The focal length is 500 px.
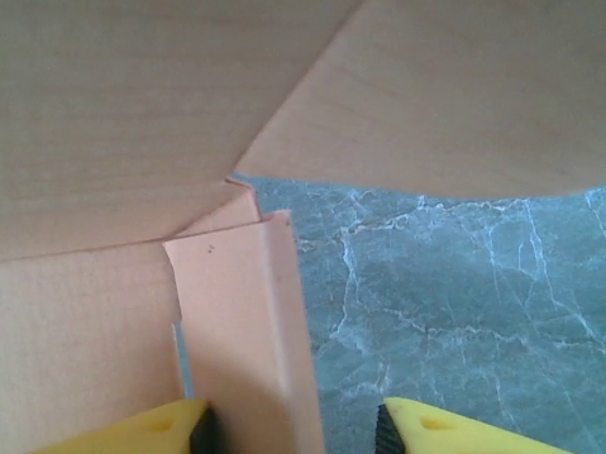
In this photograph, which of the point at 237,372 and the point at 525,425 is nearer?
the point at 237,372

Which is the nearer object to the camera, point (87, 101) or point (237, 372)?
point (87, 101)

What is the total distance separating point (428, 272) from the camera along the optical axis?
0.186m

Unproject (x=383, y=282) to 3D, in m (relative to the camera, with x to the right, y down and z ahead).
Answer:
(0.031, 0.021, 0.188)

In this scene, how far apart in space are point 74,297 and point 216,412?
4.0cm

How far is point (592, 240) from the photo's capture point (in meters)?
0.178

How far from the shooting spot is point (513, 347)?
16.9 cm

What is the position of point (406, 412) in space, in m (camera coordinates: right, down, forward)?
(0.017, 0.031, 0.082)

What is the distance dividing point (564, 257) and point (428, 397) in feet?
0.232

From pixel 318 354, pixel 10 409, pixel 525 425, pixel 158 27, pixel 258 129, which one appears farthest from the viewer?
pixel 318 354

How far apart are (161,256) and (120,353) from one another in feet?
0.074

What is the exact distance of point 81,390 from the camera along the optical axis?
102 mm

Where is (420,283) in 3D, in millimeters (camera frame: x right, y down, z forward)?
(44, 21, 185)

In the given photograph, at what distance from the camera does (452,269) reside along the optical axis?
0.606 ft

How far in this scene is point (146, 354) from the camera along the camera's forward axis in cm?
10.7

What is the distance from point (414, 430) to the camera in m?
0.075

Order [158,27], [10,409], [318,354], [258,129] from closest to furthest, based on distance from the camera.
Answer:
[158,27] → [258,129] → [10,409] → [318,354]

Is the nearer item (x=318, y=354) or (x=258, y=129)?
(x=258, y=129)

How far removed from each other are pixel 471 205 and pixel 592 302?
54 millimetres

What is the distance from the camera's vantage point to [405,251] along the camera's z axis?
0.629 feet

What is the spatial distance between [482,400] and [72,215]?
141 mm

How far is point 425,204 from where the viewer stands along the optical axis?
0.651 ft

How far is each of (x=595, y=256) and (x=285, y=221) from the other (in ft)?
0.482
